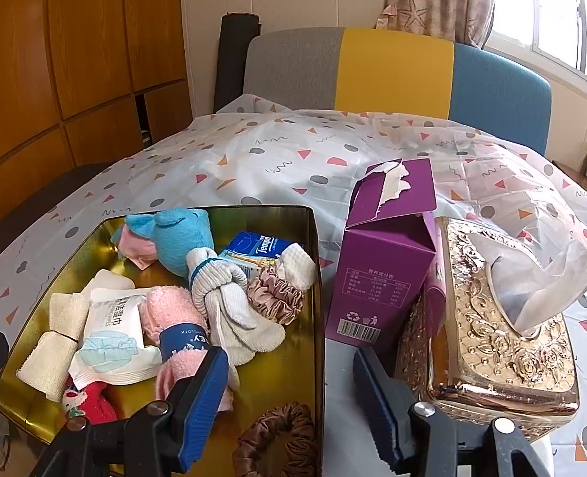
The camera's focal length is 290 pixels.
> Locate a purple carton with one point.
x=383, y=271
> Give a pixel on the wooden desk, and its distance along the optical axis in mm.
not in frame
> Where in the image do you see a patterned tablecloth, and how far from the camera (in mm)?
x=278, y=154, 537 millimeters
> Point to an ornate gold tissue box, then give the depth in mm.
x=498, y=323, 130 millimeters
